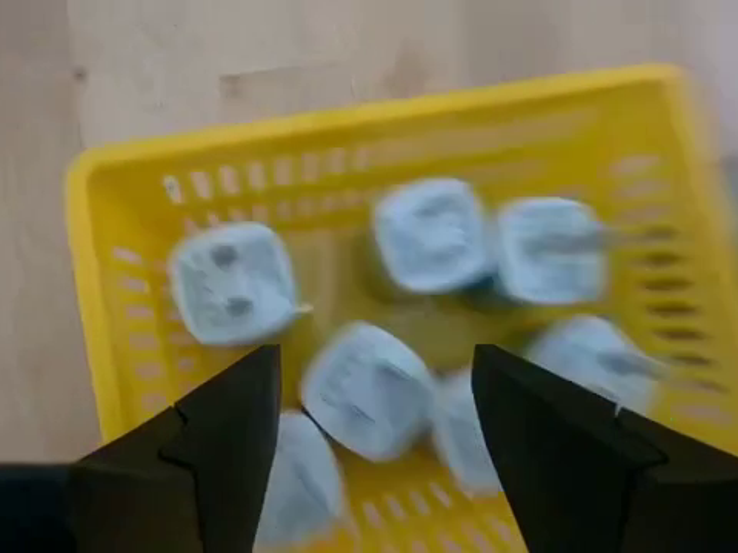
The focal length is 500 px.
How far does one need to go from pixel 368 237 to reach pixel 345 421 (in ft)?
0.215

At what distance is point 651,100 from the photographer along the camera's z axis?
0.434 feet

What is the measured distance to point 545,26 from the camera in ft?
0.637

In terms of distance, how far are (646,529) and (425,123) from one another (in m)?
0.094

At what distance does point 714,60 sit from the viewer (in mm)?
205

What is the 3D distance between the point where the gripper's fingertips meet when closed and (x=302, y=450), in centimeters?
3.1

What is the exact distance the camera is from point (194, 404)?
0.073 metres

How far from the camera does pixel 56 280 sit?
148 mm

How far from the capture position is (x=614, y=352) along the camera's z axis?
0.135 metres

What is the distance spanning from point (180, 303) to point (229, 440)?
0.194 ft

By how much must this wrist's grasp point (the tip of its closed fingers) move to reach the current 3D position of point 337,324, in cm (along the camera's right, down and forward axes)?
(-1.2, -0.4, 5.0)

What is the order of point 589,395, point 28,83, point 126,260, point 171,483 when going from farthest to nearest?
point 28,83, point 126,260, point 589,395, point 171,483

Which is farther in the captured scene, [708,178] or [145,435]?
[708,178]

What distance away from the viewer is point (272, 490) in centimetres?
11.7

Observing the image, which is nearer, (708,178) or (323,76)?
(708,178)

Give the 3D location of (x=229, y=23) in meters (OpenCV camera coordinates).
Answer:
(-0.049, -0.089, 0.171)

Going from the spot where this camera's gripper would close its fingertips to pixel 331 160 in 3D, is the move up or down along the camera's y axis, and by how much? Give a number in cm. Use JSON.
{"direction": "up", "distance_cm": 4.9}

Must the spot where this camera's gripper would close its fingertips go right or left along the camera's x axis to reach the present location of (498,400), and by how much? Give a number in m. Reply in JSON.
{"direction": "right", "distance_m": 0.022}

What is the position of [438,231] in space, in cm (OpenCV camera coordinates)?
(1.7, -1.1, 12.8)

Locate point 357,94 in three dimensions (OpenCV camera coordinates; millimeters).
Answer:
(-4, -64, 176)

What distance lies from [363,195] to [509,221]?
0.042 meters

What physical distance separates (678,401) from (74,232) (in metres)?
0.155

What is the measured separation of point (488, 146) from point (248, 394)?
0.095 metres

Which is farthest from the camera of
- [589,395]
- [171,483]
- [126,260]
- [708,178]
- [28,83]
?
[28,83]

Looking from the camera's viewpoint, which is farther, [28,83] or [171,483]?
[28,83]

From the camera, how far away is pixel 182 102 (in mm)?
164

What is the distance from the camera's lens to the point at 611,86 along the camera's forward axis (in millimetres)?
127
